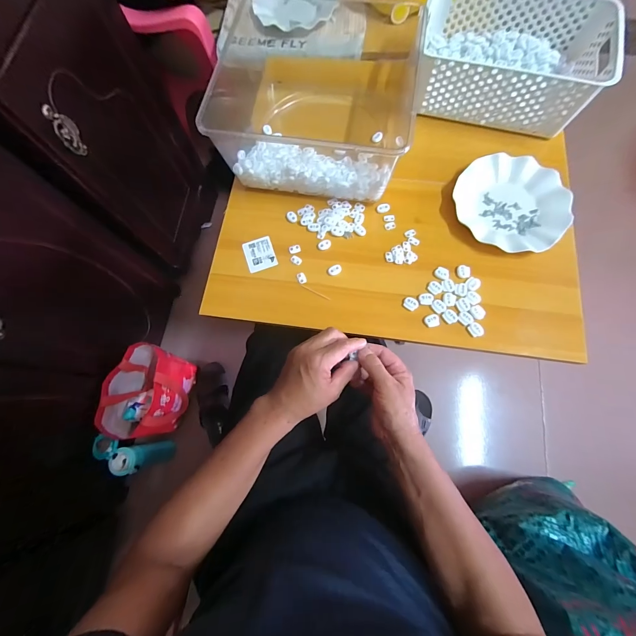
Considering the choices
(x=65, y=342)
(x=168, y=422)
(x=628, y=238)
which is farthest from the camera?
(x=628, y=238)

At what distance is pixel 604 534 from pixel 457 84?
0.859 metres

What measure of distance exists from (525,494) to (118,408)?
100.7 centimetres

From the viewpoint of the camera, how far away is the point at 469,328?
46.5 cm

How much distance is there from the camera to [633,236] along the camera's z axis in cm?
127.0

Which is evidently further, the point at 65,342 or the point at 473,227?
the point at 65,342

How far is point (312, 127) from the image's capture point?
600mm

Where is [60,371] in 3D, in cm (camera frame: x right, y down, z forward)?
(-57.1, 11.8, 67.6)

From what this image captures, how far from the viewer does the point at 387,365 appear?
41.3 centimetres

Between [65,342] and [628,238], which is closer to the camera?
[65,342]

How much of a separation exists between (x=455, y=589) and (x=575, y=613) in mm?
257

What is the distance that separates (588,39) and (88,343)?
46.64 inches

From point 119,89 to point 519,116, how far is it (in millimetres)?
787

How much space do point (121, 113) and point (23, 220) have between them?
0.316 meters

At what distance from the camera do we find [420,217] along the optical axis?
534 mm

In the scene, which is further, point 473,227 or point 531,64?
point 531,64

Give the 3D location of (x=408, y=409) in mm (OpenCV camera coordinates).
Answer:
(109, 110, 367)

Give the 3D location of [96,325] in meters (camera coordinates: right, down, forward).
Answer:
(-0.537, 0.017, 0.737)

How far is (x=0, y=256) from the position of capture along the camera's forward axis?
0.494 m

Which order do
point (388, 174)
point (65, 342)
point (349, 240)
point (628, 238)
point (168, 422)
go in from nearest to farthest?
point (388, 174), point (349, 240), point (65, 342), point (168, 422), point (628, 238)

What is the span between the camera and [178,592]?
0.323 m

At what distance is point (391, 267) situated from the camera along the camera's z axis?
505 millimetres

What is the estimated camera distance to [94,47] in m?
0.571
